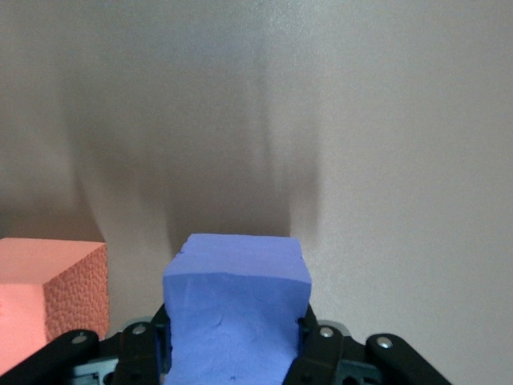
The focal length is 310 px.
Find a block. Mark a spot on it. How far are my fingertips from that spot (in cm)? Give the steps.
Where the fingertips would meet: pixel (239, 313), depth ≈ 16.4 cm
Block: pixel (237, 290), depth ≈ 12.0 cm
Forward = object depth - fingertip depth = 12.0 - 16.4 = -4.4 cm
Right of the fingertips ≈ 0.2 cm
Down from the fingertips ≈ -2.6 cm
Straight-line distance = √(forward² + right² + down²) = √((-4.4)² + 0.2² + (-2.6)²) = 5.1 cm
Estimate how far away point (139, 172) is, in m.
0.182
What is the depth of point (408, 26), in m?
0.170
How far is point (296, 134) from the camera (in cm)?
17.9
